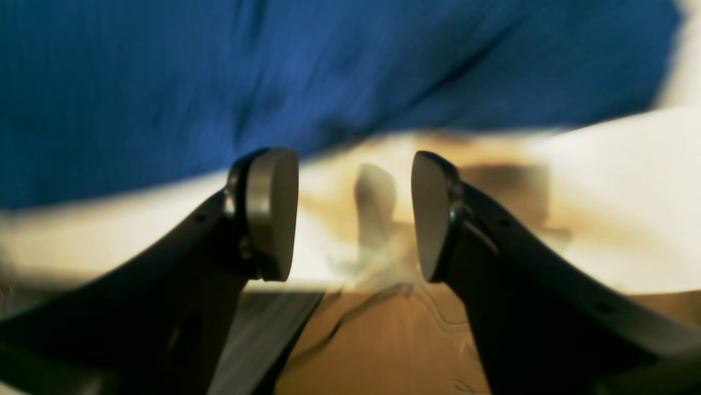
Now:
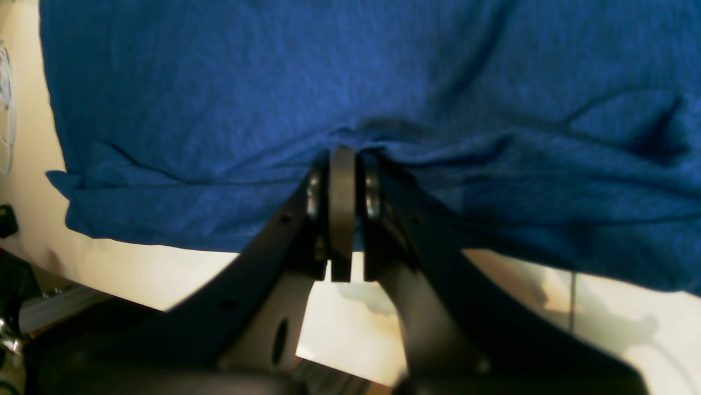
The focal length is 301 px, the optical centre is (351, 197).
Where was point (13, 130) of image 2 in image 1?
out of view
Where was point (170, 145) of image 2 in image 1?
[62, 129]
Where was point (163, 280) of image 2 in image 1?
[87, 263]
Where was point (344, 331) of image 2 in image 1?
hidden
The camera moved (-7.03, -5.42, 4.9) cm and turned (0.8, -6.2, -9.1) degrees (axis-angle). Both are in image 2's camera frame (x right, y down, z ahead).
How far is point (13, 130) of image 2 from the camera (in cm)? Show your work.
In image 1: out of view, so can't triangulate
Depth by eye: about 42.7 cm
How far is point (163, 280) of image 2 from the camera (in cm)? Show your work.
In image 1: (87, 263)
Lens distortion: small
Corrected for the turn = (87, 263) rotated by (-0.8, 6.2, 9.1) degrees = (133, 225)
Parallax in y = 225 - 280 = -55 px
Pixels from centre = 225 - 197 = 28 px
Depth = (focal length * move down - pixels from centre * move ahead) / parallax = (301 * (-5.42) - 28 * 4.9) / (-55) = (-1631.42 - 137.2) / (-55) = -1768.62 / (-55) = 32.2 cm
